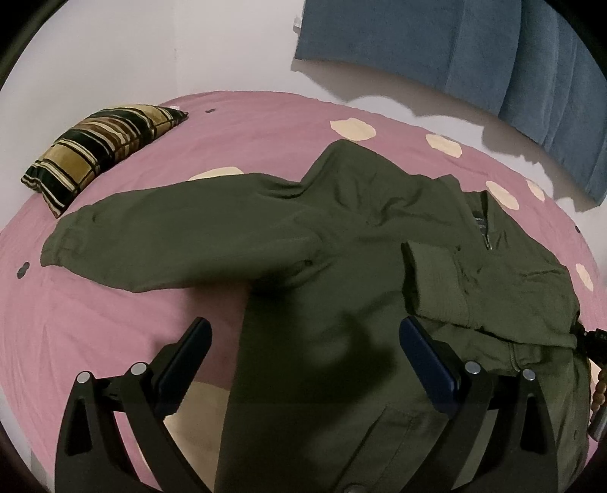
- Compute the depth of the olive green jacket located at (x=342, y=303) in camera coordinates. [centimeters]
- about 17.7 cm
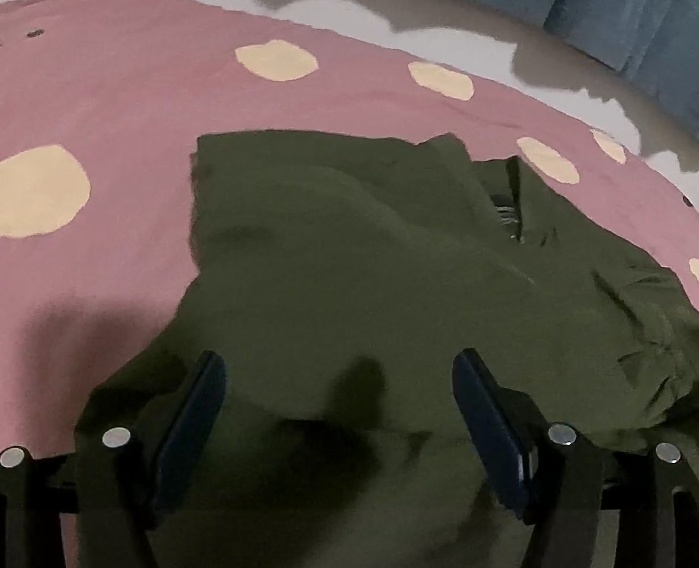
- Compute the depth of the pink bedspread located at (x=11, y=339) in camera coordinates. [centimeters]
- about 13.9 cm
